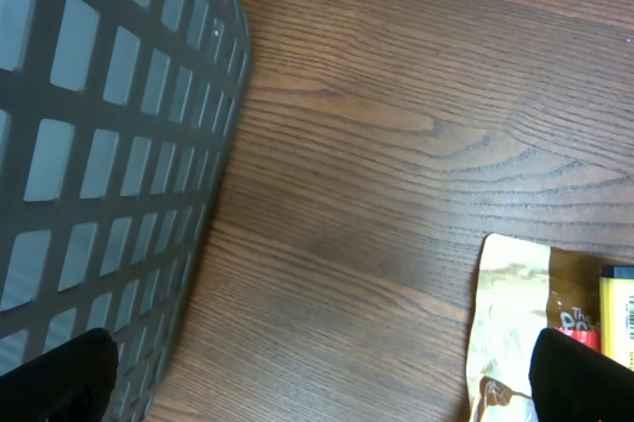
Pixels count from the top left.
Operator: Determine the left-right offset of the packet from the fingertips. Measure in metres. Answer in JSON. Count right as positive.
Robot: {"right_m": 0.145}
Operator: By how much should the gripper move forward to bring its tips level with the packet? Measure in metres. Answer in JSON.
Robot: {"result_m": 0.134}
